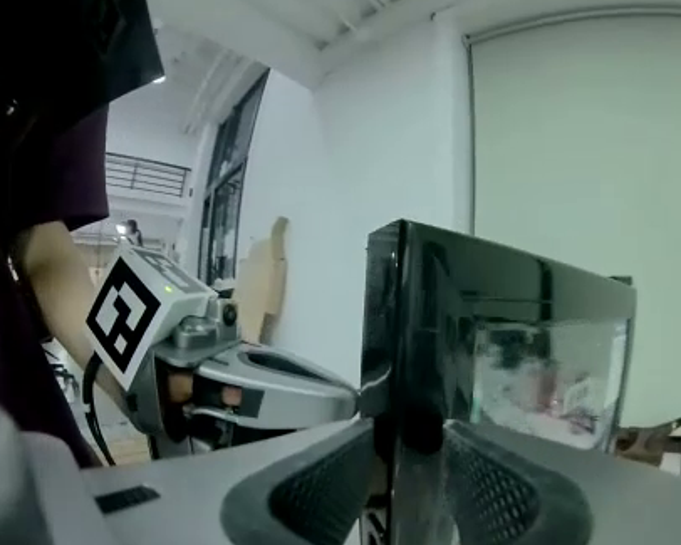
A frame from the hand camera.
Between the point at (405, 121) and the point at (232, 404), the lens is nearest to the point at (232, 404).
The picture puts the point at (358, 124) at a depth of 5 ft.
The point at (358, 124) lies at a distance from the point at (215, 186) of about 13 ft.
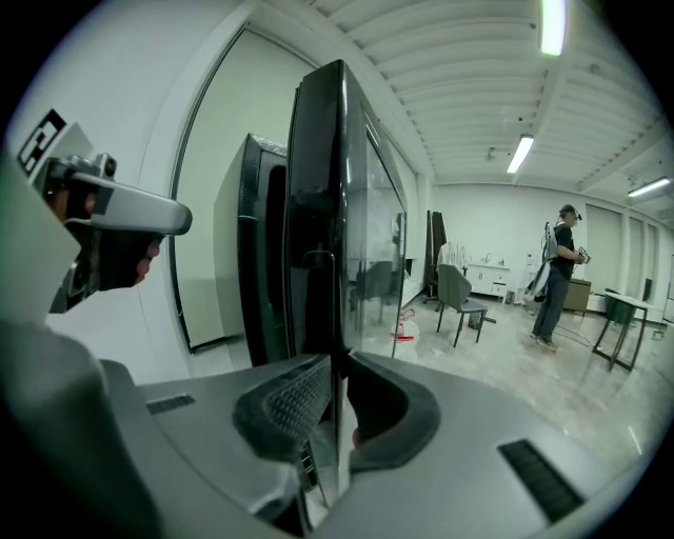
Between the point at (479, 196) and the point at (420, 152), the lens is nearest to the point at (420, 152).
The picture puts the point at (401, 145) at a depth of 7 ft.
The point at (401, 145) lies at a distance from the point at (424, 141) of about 2 ft.
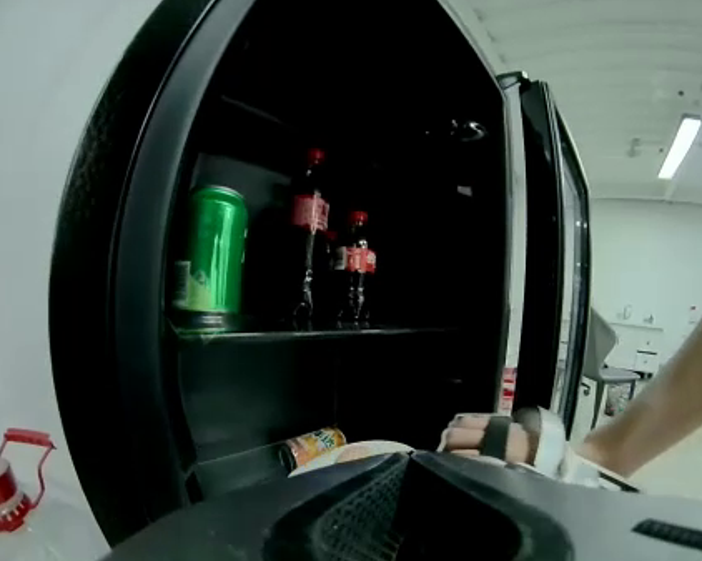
Between the point at (616, 300) and the point at (521, 218), the lens is nearest to the point at (521, 218).
The picture puts the point at (255, 175) at a depth of 1 ft.
The point at (616, 300) lies at a distance from the point at (348, 228) of about 14 ft.
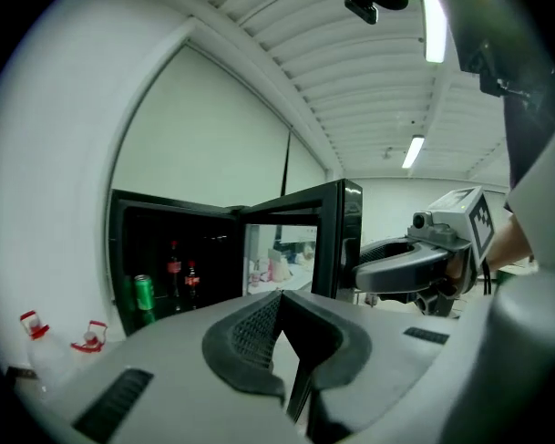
Between the point at (351, 177) and the point at (342, 129), the lens is nearest to the point at (342, 129).
The picture puts the point at (326, 168) at a depth of 11 ft.
The point at (351, 177) lies at a distance from the point at (381, 118) of about 7 ft.
